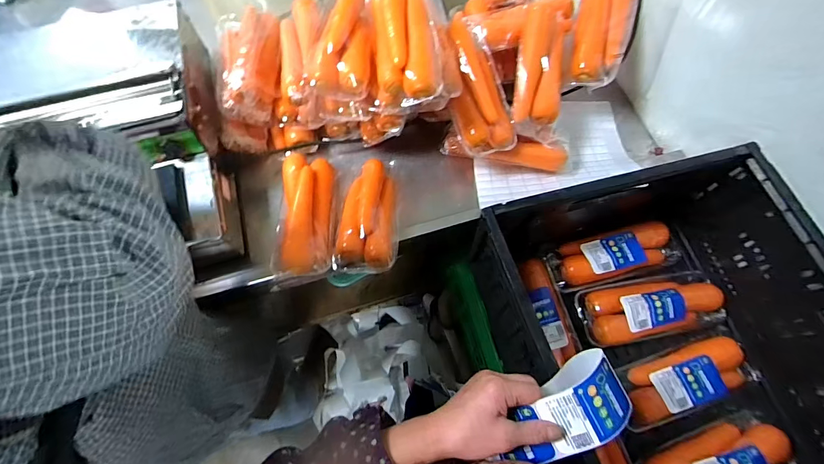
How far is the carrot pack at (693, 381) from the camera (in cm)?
61.3
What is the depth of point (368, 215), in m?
0.605
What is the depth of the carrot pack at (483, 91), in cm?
64.5
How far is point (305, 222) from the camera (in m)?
0.602
